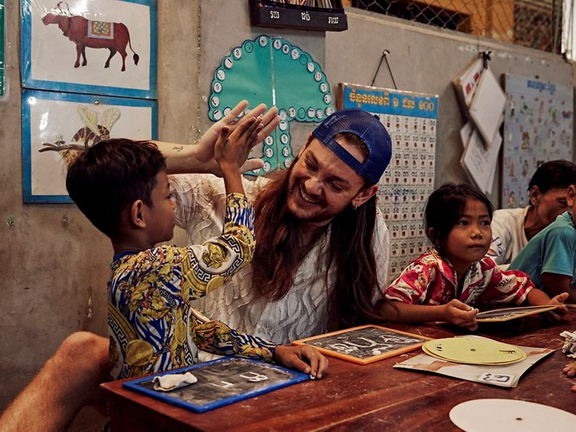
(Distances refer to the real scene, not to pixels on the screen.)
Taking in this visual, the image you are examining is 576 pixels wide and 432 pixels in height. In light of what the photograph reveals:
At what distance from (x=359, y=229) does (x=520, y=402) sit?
0.96m

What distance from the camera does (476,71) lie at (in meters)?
3.87

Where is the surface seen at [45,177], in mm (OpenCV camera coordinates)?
(-908, -145, 2325)

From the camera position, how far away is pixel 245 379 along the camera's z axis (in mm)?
1248

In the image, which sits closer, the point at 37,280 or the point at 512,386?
the point at 512,386

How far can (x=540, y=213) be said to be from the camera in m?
3.17

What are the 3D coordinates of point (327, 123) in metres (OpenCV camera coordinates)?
(0.12, -0.28, 1.90)

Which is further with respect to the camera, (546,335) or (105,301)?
(105,301)

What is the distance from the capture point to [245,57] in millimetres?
2759

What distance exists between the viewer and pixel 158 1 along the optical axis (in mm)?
2554

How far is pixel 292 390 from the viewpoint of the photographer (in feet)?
3.96

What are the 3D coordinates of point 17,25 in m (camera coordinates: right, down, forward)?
(-0.98, -0.69, 2.25)

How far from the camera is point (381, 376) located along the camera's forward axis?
51.6 inches

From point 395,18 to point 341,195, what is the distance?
2.02 metres

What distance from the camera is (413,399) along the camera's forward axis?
3.80ft

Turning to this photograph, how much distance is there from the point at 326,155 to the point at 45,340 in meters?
1.32

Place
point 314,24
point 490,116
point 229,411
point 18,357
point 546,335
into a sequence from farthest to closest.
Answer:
point 490,116 > point 314,24 > point 18,357 > point 546,335 > point 229,411

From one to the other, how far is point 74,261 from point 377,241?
1.18 metres

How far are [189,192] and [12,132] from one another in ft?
2.43

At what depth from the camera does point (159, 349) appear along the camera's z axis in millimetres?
1446

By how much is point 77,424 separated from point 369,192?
4.88 feet

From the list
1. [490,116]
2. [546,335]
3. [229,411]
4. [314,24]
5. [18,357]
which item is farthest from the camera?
[490,116]

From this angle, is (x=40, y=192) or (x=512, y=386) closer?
(x=512, y=386)
